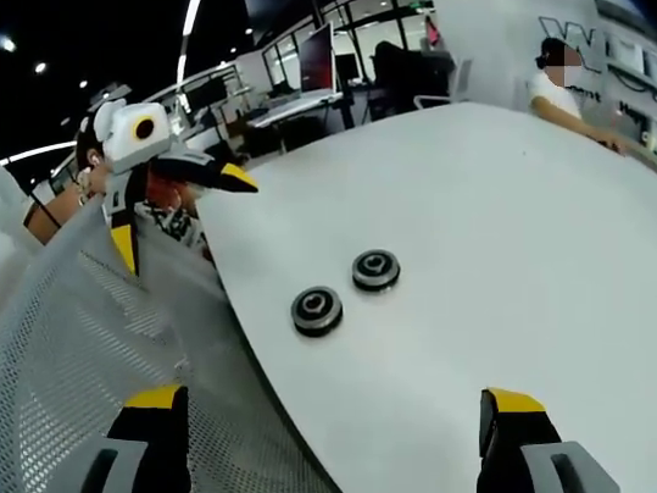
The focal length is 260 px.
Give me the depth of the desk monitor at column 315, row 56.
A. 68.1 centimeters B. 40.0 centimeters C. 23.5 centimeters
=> A
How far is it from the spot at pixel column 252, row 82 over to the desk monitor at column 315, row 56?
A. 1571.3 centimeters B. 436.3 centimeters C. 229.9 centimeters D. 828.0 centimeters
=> B
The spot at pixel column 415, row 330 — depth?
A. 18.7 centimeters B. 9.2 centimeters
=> A
